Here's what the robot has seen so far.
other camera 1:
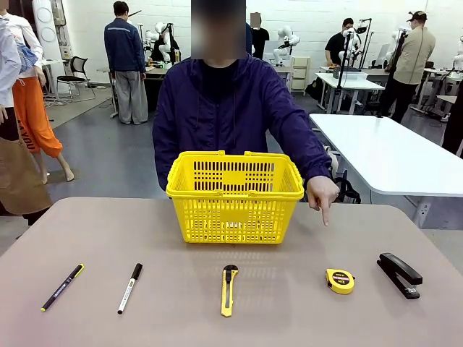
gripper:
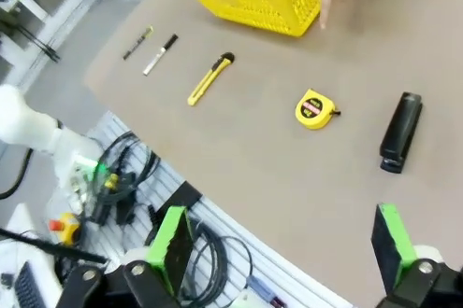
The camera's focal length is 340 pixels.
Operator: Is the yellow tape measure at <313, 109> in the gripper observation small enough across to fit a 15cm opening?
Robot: yes
